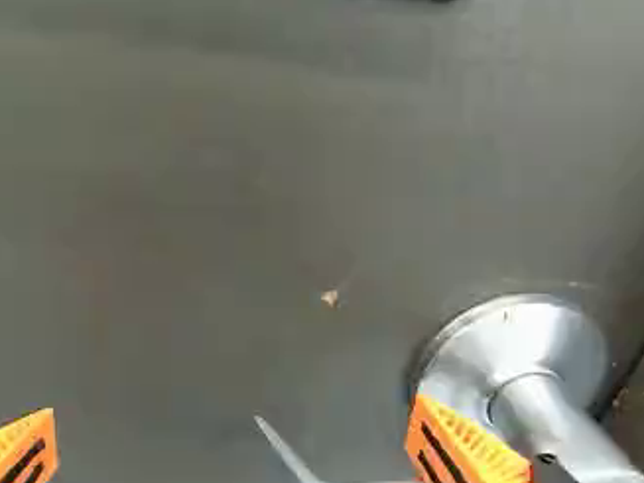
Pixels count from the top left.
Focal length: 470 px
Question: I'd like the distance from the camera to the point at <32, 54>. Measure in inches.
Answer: about 6.2 in

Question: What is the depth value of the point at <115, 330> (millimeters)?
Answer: about 196 mm

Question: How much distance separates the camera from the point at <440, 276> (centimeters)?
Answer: about 21.9 cm

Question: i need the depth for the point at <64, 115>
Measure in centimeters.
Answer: about 16.5 cm

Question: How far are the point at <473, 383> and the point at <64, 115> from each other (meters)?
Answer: about 0.207 m

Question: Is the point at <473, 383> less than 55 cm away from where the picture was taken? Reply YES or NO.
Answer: YES

